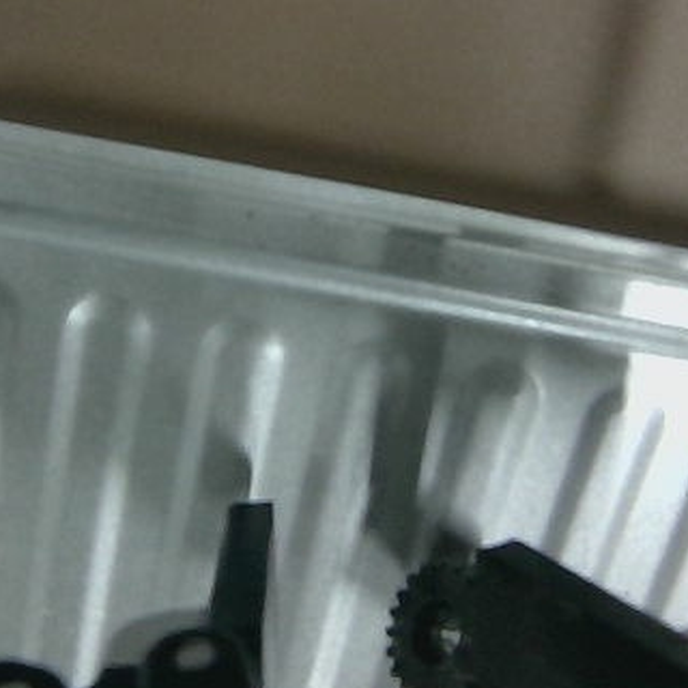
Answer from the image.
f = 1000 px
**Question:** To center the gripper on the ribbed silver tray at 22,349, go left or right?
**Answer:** Looks like left.

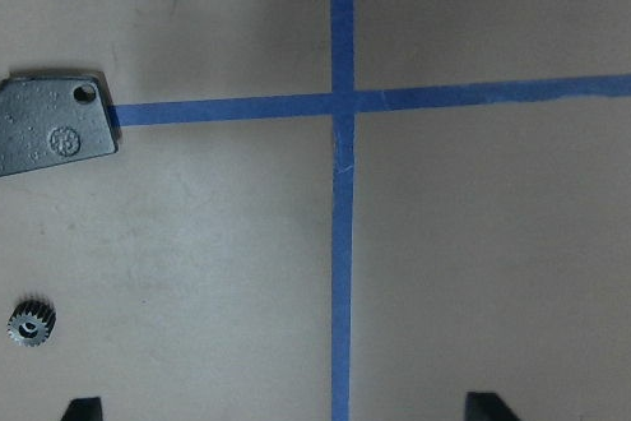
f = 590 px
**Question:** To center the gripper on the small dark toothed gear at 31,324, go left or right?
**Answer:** Looks like left.

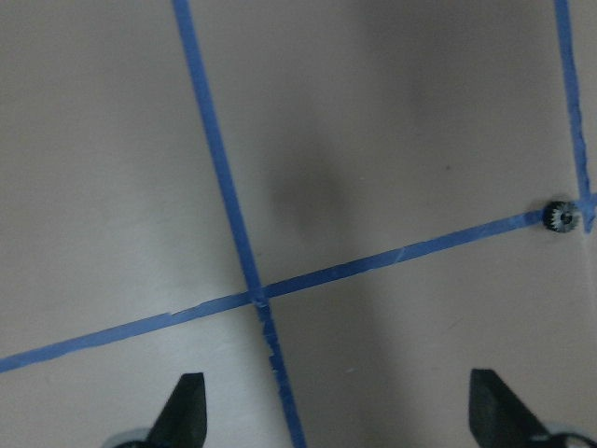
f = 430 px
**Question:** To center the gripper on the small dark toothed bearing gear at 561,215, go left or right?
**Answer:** Looks like right.

